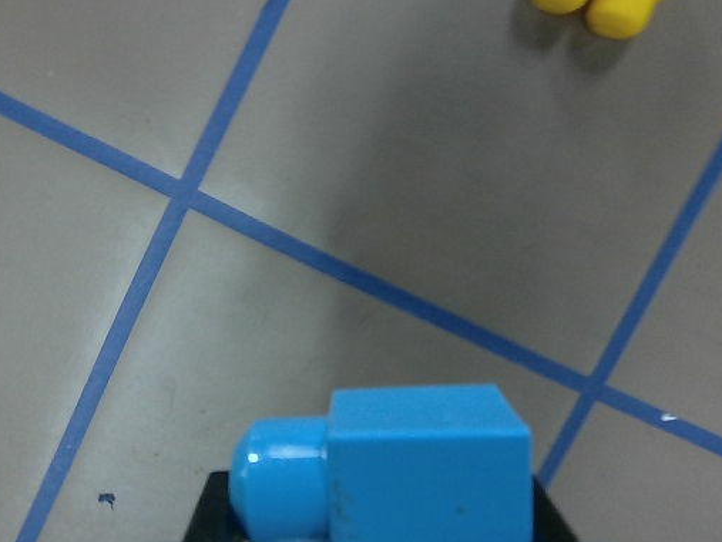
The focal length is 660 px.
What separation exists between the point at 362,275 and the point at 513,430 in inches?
8.64

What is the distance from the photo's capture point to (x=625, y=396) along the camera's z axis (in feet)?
1.203

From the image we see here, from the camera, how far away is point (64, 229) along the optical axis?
0.321 metres

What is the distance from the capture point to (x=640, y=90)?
0.342 meters

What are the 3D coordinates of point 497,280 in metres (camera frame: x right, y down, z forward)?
(0.071, 0.005, 0.349)

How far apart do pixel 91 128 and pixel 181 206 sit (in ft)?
0.187

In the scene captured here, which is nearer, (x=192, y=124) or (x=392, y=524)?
(x=392, y=524)

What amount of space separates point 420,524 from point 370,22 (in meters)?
0.259

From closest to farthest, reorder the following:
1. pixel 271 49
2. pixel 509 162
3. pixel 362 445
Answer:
pixel 362 445, pixel 271 49, pixel 509 162

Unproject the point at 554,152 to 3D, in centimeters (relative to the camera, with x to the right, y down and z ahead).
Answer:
(9.9, -6.0, 34.2)

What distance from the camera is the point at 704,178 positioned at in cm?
35.3

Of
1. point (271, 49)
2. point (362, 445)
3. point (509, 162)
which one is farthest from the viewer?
point (509, 162)

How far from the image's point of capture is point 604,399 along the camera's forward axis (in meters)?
0.366

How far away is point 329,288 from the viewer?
1.117 ft

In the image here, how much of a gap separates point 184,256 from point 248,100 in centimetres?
8.5

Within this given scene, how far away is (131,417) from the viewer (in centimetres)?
33.9

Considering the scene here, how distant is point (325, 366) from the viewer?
0.347 metres

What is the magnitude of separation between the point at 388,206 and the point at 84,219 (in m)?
0.152

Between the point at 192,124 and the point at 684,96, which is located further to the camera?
the point at 684,96

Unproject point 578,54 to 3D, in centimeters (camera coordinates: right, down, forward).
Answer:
(10.9, -10.8, 33.5)

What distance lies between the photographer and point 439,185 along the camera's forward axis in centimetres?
33.8

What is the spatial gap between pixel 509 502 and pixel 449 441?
0.053 ft
